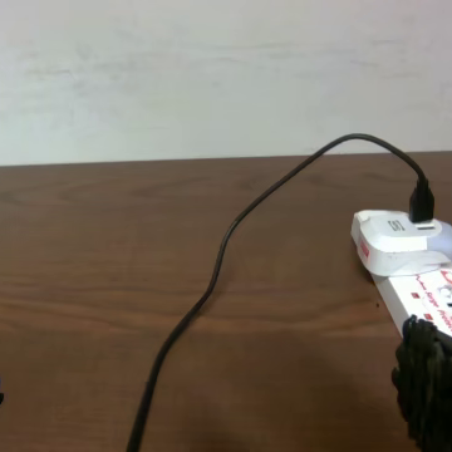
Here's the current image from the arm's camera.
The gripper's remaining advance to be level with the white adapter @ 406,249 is 20.3 centimetres.
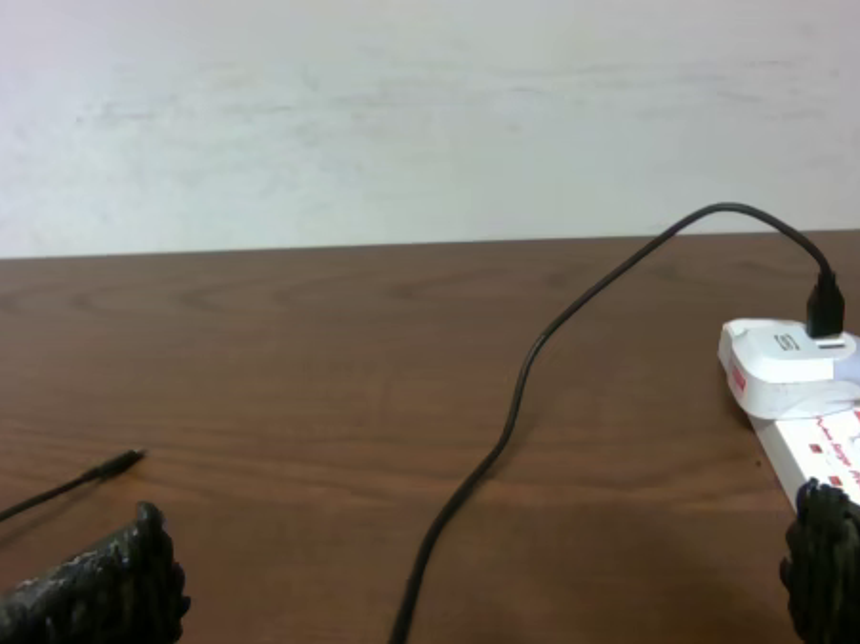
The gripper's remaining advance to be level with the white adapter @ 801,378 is 20.3 centimetres.
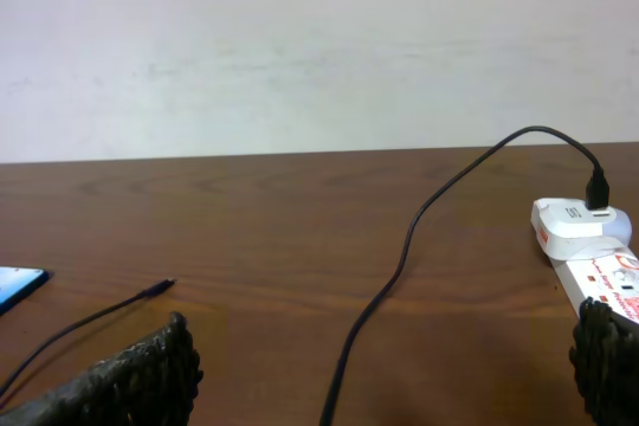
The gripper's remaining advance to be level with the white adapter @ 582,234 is 20.3 centimetres.
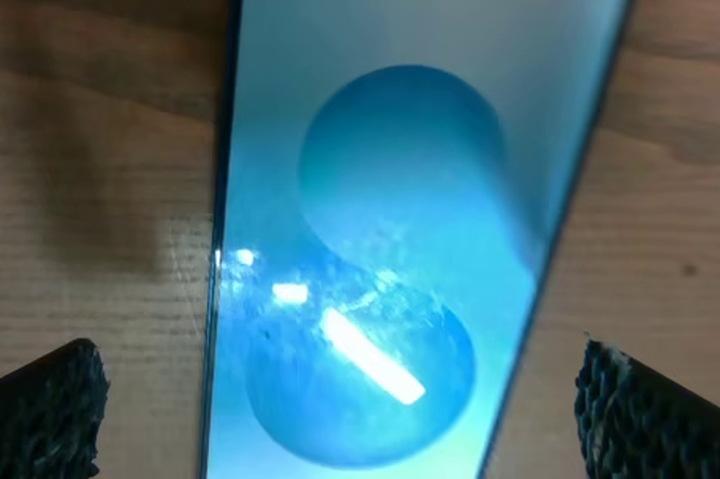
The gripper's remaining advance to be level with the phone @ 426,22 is 3.8 centimetres.
